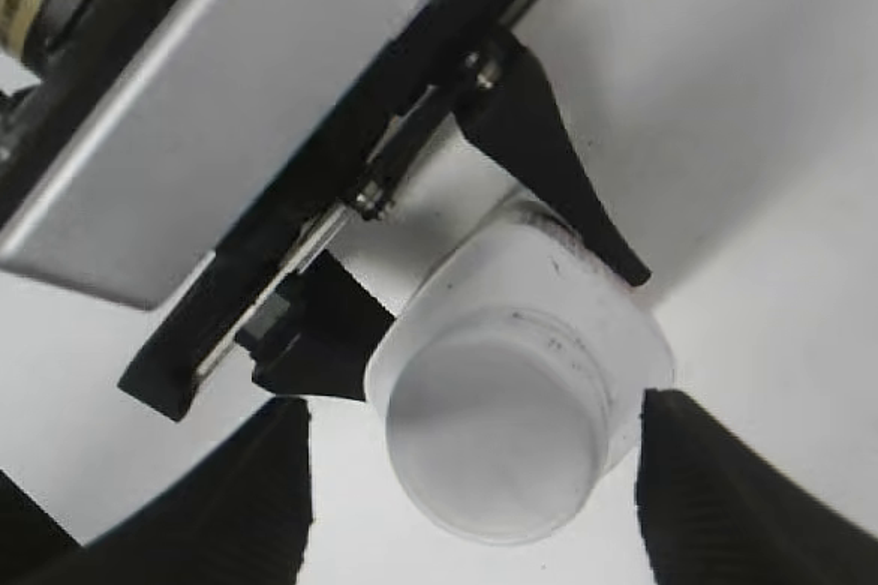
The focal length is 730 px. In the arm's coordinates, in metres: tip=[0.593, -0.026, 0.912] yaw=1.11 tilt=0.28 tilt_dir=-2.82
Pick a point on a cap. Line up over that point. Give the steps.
Cap: pixel (501, 428)
Where the gripper would land: (482, 434)
Gap right in the picture ≈ 0.003 m
Gap up in the picture ≈ 0.001 m
Picture right, in the arm's axes = (cos(yaw), sin(yaw)) = (cos(1.11), sin(1.11)) = (0.445, 0.896)
Picture up, in the arm's axes = (-sin(yaw), cos(yaw)) = (-0.896, 0.445)
Move = gap right · picture right + gap up · picture up = 0.003 · (0.445, 0.896) + 0.001 · (-0.896, 0.445) = (0.000, 0.003) m
Target = tip + move = (0.593, -0.026) + (0.000, 0.003) = (0.593, -0.023) m
Length of the move = √(0.000² + 0.003²) = 0.003 m
Lined up already (within 0.02 m)? 0.003 < 0.02, so yes
